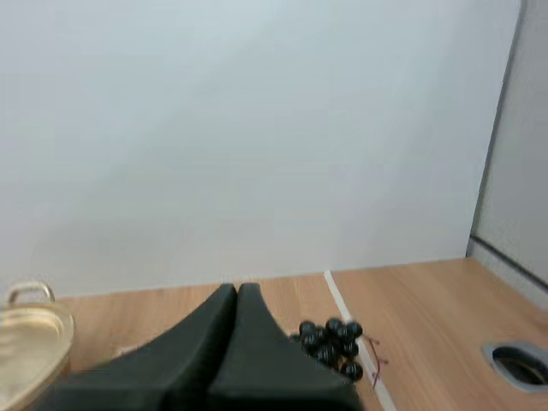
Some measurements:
### Estimate the distance between the camera and the round grommet at (517,365).
(A) 0.175 meters
(B) 0.380 meters
(C) 0.825 meters
B

### Estimate the distance between the camera and the spot at (113,267).
(A) 0.520 meters
(B) 0.304 meters
(C) 0.890 meters
A

### Estimate the distance between the camera and the spot at (189,150).
(A) 0.257 meters
(B) 0.462 meters
B

### Estimate the distance between the camera and the spot at (434,277).
(A) 1.089 meters
(B) 0.540 meters
(C) 4.429 meters
(D) 2.196 meters
B

### Estimate the distance between the camera and the spot at (221,190).
(A) 0.253 meters
(B) 0.491 meters
(C) 0.955 meters
(D) 0.130 meters
B

### Estimate the distance between the camera and the spot at (37,219).
(A) 0.478 meters
(B) 0.254 meters
A

### Where along the depth axis is the spot at (113,38), counting from the camera?
(A) 0.398 meters
(B) 0.187 meters
(C) 0.848 meters
(D) 1.804 meters
A

### need distance the spot at (113,267) to the spot at (221,190)
(A) 0.390 meters
(B) 0.214 meters
B

